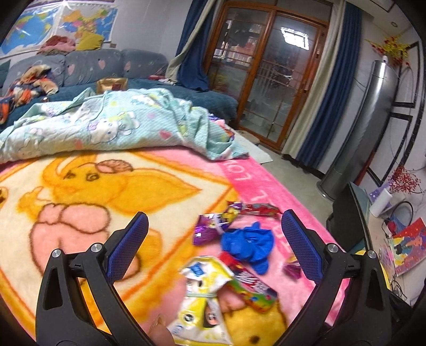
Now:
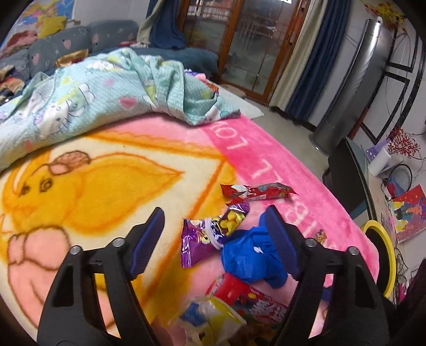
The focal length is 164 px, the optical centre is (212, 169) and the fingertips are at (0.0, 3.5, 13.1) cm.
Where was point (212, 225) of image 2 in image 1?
[218, 216]
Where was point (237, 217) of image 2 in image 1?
[234, 212]
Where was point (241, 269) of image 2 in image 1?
[234, 248]
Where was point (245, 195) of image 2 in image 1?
[243, 209]
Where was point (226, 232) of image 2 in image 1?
[227, 221]
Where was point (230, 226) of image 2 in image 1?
[230, 217]
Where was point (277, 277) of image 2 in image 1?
[259, 263]
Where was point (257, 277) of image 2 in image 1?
[244, 258]
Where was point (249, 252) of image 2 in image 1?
[240, 239]
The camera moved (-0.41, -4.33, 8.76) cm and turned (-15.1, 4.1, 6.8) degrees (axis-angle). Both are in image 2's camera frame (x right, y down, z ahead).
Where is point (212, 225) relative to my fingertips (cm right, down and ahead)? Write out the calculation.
Match in image 1: (218, 216)
Lens distortion: small
Without the rotation = (218, 216) rotated by (15.1, -4.1, -6.8) degrees = (209, 171)
Disparity in y = 171 - 225 = -54 px
Pixels from centre = 171 - 169 = 2 px
Depth = (focal length * move down - pixels from centre * move ahead) / disparity = (164 * (-4.33) - 2 * 8.76) / (-54) = (-710.12 - 17.52) / (-54) = -727.64 / (-54) = 13.5 cm
Right of the camera ~ 0.0 cm
Down from the camera ~ 4.8 cm
Offset = (right, down, depth) - fingertips = (0.0, 4.8, 13.5) - (0.0, 3.5, 13.1) = (0.0, 1.3, 0.4) cm
Would closing now pinch that exact spot? maybe
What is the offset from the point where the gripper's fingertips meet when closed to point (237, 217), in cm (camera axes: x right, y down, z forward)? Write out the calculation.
Match in image 1: (234, 212)
Lens distortion: small
Without the rotation = (234, 212) rotated by (15.1, -4.1, -6.8) degrees = (224, 166)
Disparity in y = 166 - 217 = -51 px
Pixels from centre = 166 - 169 = -3 px
Depth = (focal length * move down - pixels from centre * move ahead) / disparity = (164 * (-4.33) - (-3) * 8.76) / (-51) = (-710.12 - (-26.28)) / (-51) = -683.84 / (-51) = 13.4 cm
Right of the camera = (x - centre x) * depth / focal length = (237 - 212) * 13.4 / 164 = 2.0 cm
Down from the camera = (y - centre y) * depth / focal length = (217 - 169) * 13.4 / 164 = 3.9 cm
Offset = (right, down, depth) - fingertips = (2.0, 3.9, 13.4) - (0.0, 3.5, 13.1) = (2.0, 0.4, 0.3) cm
Would closing now pinch that exact spot? maybe
